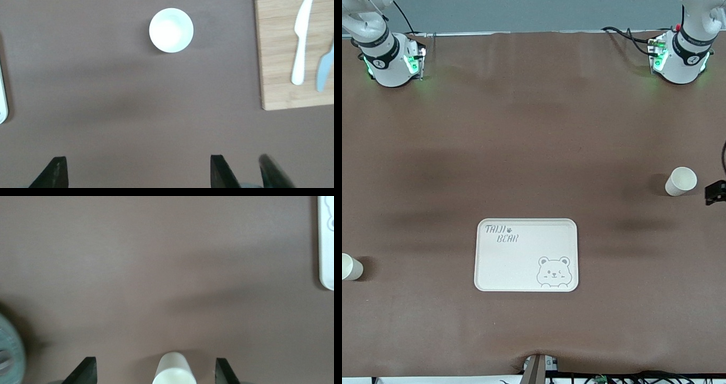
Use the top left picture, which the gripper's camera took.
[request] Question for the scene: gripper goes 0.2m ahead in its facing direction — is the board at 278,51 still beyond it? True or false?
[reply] True.
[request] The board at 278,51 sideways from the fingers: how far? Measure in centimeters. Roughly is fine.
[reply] Right: 26cm.
